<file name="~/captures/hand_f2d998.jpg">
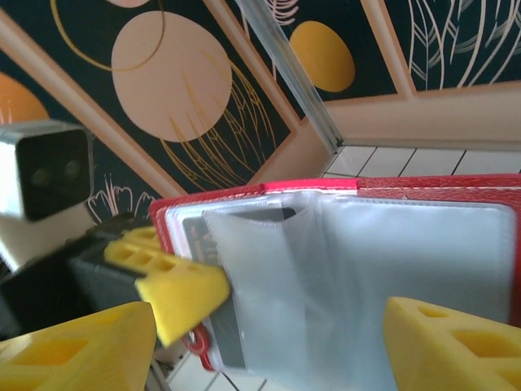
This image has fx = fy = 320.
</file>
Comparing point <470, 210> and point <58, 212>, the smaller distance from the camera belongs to point <470, 210>.
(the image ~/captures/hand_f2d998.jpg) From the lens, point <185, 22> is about 64.9 centimetres away.
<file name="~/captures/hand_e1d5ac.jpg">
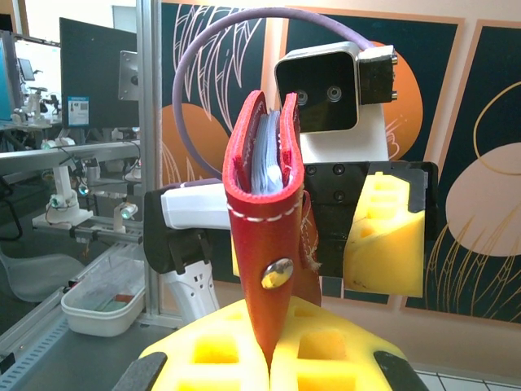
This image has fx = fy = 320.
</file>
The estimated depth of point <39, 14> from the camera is 420.2 centimetres.
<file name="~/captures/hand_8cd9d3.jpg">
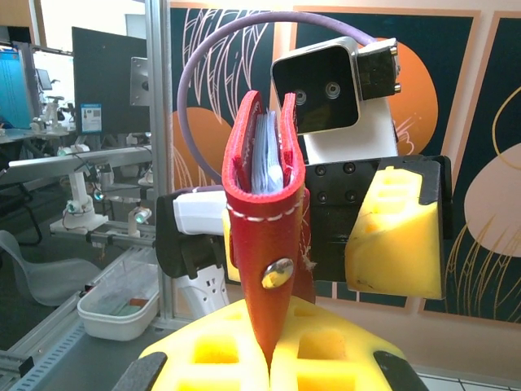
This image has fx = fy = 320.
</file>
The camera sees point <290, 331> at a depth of 7.1 centimetres.
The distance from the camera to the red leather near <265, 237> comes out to 5.9 centimetres.
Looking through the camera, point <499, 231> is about 66.9 centimetres away.
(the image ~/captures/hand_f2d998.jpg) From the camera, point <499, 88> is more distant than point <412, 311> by 45.6 centimetres.
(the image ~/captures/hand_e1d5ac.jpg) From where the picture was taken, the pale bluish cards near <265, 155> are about 7.8 centimetres away.
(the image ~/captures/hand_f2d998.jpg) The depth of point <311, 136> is 89.7 centimetres.
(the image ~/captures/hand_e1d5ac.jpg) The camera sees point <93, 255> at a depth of 124.0 centimetres.
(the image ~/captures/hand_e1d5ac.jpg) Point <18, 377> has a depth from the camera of 62.9 centimetres.
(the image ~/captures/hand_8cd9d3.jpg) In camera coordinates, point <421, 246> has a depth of 10.7 centimetres.
